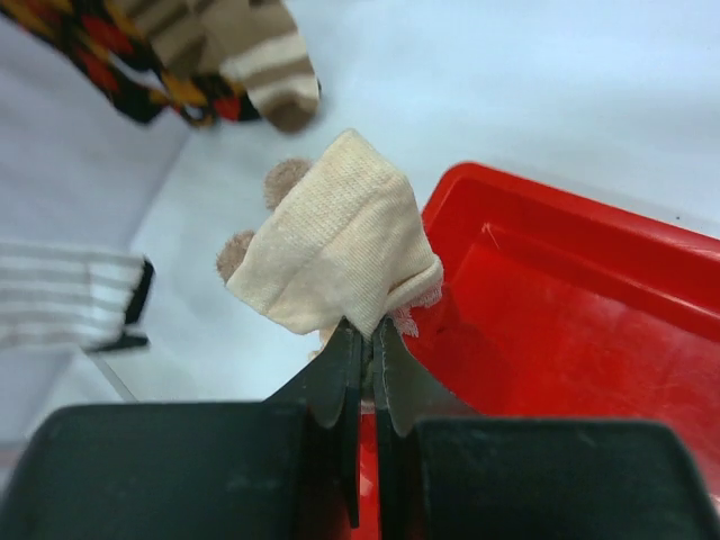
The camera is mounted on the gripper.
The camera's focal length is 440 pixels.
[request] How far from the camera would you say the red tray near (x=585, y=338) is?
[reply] The red tray near (x=585, y=338) sits about 32cm away.
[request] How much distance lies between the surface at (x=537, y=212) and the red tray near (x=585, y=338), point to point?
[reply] Approximately 10cm.
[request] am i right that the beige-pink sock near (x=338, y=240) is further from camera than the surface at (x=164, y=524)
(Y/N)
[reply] Y.
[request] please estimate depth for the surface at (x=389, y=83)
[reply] About 49cm.
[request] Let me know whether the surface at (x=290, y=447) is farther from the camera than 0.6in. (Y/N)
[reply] Y.
